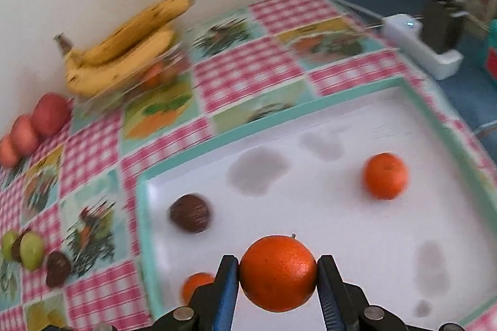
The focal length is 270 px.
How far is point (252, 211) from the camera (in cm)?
24.1
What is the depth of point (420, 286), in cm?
19.0
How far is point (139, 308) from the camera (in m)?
0.223
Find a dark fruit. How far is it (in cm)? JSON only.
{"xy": [188, 211], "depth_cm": 22.1}
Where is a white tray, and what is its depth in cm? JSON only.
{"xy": [424, 253], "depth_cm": 19.9}
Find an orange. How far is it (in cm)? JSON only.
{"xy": [277, 269], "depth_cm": 10.7}
